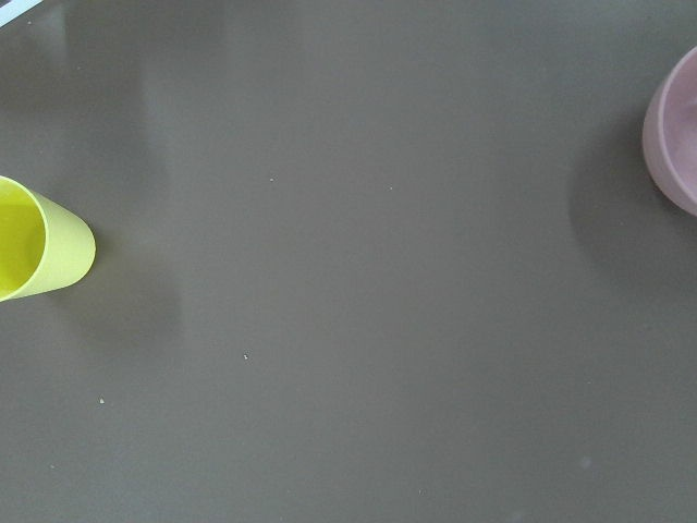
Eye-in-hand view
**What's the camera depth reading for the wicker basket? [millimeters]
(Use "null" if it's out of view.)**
null

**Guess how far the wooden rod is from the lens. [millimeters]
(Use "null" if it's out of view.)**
null

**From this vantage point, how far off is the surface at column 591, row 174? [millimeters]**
about 386 millimeters

